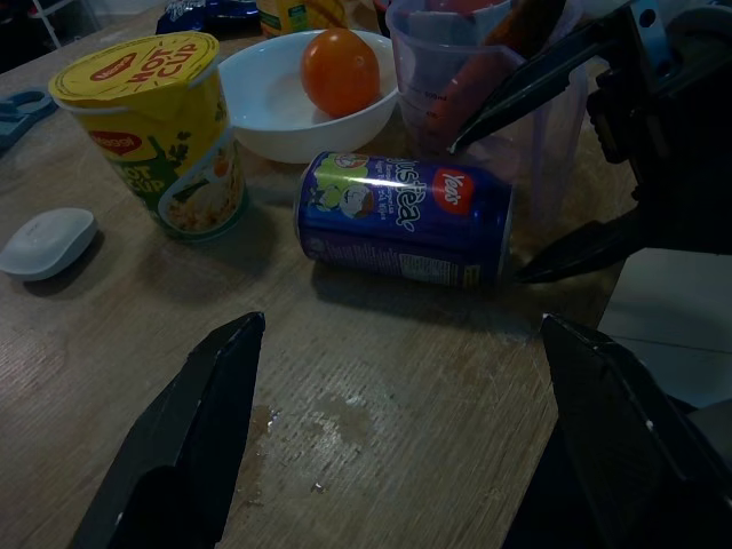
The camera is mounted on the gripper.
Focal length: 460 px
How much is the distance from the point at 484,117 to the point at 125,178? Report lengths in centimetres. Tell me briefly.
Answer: roughly 21.2 centimetres
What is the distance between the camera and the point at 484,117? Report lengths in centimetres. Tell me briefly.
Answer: Approximately 21.3 centimetres.
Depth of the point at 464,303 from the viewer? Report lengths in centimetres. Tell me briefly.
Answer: Roughly 25.3 centimetres from the viewpoint.
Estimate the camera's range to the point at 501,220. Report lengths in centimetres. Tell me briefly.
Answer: Roughly 22.8 centimetres from the viewpoint.
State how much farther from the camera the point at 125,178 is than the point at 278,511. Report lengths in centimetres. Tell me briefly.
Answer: 8.5 centimetres.
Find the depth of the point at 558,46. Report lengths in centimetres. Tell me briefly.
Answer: 19.3 centimetres.
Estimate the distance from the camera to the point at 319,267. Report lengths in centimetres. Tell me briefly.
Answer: Roughly 28.2 centimetres from the viewpoint.
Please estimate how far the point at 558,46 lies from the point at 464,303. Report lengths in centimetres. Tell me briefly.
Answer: approx 13.1 centimetres
